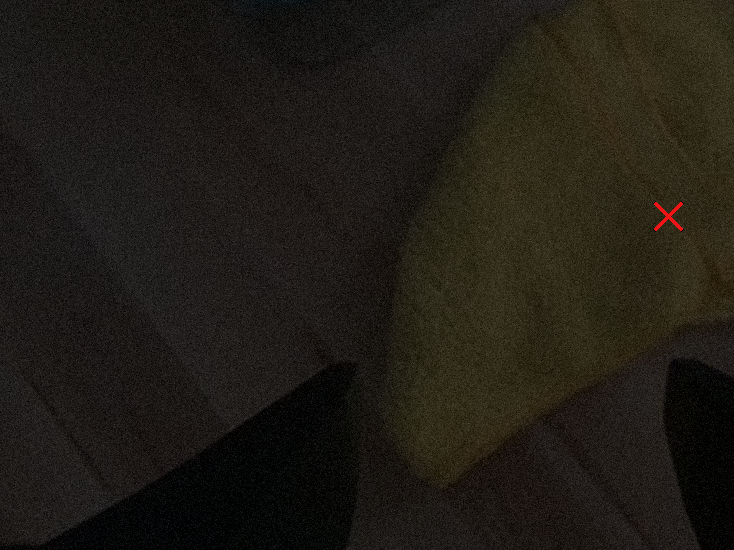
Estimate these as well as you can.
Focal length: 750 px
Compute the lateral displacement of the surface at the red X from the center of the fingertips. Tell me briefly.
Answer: Estimate: 7.2 cm to the right.
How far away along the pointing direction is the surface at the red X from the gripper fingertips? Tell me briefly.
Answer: 17.7 cm along the approach axis.
